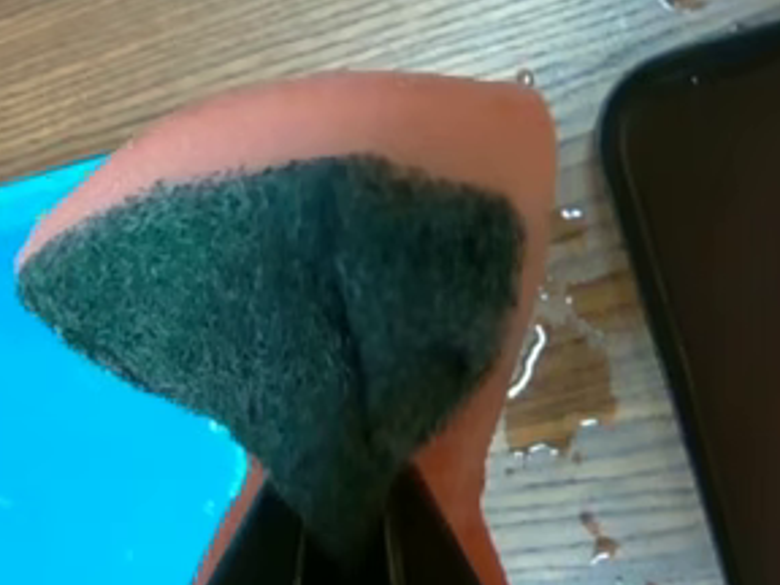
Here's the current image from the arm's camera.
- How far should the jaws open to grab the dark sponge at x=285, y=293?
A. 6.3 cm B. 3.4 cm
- B
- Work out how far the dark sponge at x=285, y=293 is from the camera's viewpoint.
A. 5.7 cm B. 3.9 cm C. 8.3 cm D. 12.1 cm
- C
